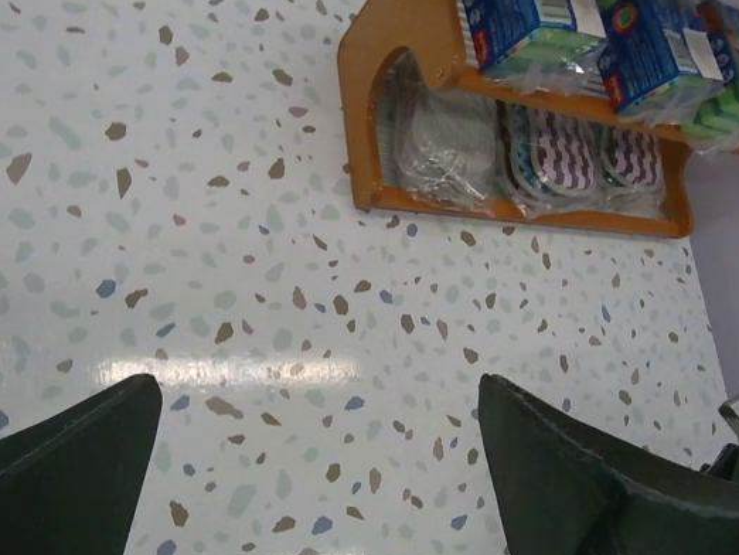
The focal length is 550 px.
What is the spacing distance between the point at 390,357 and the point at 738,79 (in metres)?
0.406

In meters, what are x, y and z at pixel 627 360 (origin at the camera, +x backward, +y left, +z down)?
(-0.666, -0.308, 0.099)

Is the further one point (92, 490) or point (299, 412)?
point (299, 412)

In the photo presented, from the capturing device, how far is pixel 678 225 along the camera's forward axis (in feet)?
2.470

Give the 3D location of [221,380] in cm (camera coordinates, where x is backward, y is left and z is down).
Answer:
(-42.9, 11.7, 8.1)

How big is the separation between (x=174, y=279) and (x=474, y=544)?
35.2cm

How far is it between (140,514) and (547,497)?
0.358 metres

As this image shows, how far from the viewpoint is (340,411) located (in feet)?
1.540

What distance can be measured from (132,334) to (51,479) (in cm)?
34.1

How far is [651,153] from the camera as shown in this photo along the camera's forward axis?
670 millimetres

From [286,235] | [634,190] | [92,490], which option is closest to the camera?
[92,490]

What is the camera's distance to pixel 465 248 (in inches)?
23.29

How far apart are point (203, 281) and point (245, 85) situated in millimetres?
198

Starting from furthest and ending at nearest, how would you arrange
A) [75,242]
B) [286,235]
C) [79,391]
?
[286,235] > [75,242] > [79,391]

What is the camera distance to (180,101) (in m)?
0.482

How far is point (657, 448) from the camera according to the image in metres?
0.646

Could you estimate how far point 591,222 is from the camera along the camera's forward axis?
2.201 ft

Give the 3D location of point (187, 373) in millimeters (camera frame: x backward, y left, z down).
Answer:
(-418, 141, 74)

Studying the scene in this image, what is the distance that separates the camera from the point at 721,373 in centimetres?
75.0

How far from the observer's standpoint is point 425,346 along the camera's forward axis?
531mm

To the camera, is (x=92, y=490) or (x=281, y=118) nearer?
(x=92, y=490)

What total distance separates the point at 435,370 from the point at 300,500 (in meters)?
0.176

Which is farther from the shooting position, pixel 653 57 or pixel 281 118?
pixel 281 118
